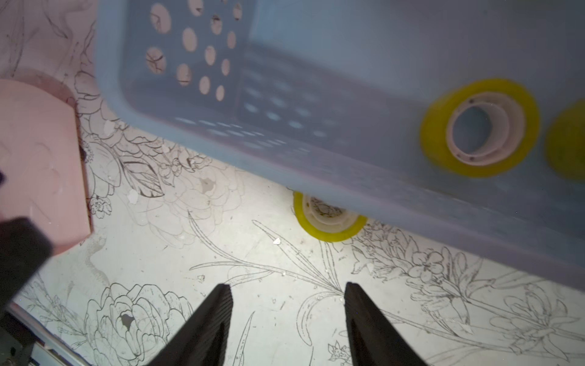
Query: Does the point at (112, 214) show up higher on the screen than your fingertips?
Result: yes
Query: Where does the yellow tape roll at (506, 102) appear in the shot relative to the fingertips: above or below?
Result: above
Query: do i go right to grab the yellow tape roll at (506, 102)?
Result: yes
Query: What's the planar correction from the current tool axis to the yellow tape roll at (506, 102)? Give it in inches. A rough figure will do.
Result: right by 5 / up by 3
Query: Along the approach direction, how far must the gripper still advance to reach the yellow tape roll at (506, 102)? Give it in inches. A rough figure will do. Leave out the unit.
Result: 2
